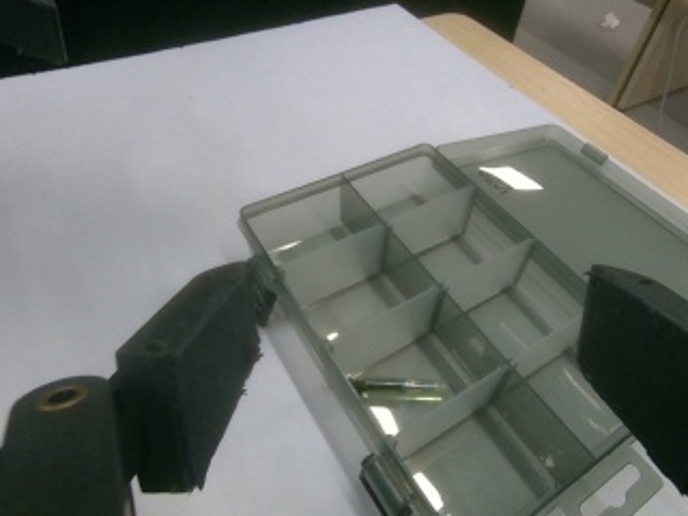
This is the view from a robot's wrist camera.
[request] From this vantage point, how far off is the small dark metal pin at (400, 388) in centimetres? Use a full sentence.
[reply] From where the picture was taken, the small dark metal pin at (400, 388) is about 23.1 cm away.
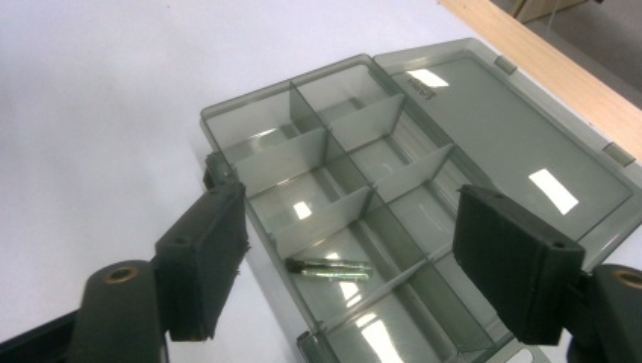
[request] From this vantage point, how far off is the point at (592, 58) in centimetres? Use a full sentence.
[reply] From where the picture was taken, the point at (592, 58) is about 136.5 cm away.
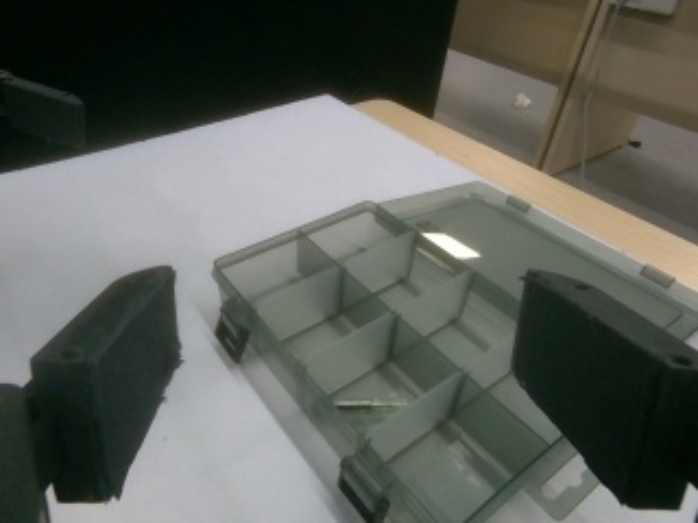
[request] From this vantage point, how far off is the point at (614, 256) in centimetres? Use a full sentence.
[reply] From where the picture was taken, the point at (614, 256) is about 37.0 cm away.
